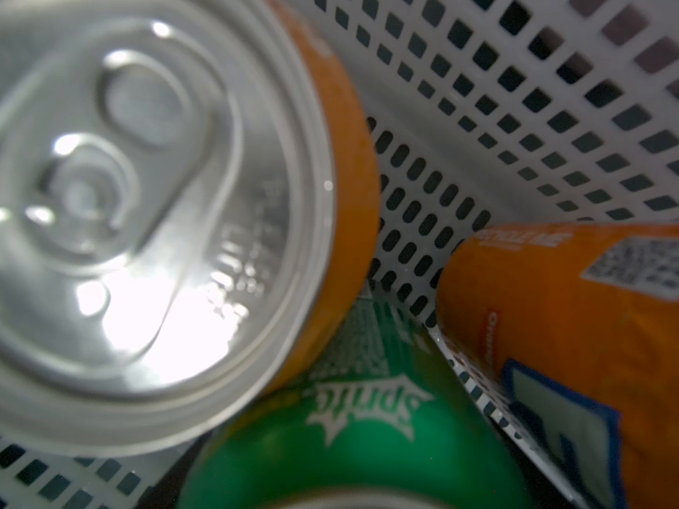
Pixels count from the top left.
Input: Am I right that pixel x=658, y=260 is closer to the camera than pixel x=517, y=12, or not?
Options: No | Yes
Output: Yes
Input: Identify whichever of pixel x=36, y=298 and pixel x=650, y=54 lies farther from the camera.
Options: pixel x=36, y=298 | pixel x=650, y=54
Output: pixel x=650, y=54
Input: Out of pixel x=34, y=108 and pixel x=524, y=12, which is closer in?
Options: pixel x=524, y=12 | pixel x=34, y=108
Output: pixel x=34, y=108
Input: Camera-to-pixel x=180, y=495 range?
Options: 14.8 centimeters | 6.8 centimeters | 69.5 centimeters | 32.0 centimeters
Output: 6.8 centimeters
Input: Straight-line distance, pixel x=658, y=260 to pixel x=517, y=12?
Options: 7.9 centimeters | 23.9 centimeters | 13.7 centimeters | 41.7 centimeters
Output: 7.9 centimeters
